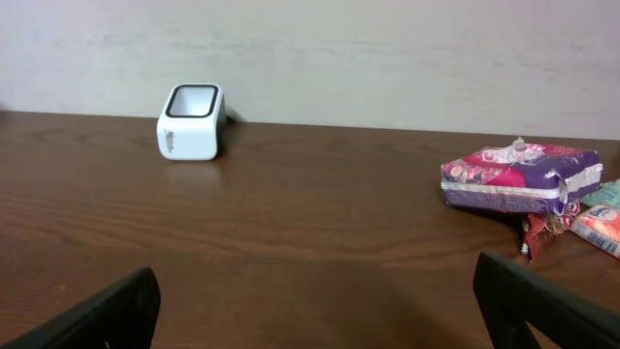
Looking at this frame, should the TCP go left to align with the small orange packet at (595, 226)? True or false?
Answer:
False.
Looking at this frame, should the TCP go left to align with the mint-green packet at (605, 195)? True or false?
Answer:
False.
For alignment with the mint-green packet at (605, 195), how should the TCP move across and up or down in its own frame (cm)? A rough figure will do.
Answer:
35 centimetres to the right, 10 centimetres down.
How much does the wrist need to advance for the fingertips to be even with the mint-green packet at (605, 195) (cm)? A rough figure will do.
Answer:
About 25 centimetres.
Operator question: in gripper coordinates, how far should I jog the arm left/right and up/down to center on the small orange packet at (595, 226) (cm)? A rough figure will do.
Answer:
30 centimetres to the right, 12 centimetres down.
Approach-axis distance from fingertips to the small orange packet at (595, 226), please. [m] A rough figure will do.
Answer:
About 0.21 metres.
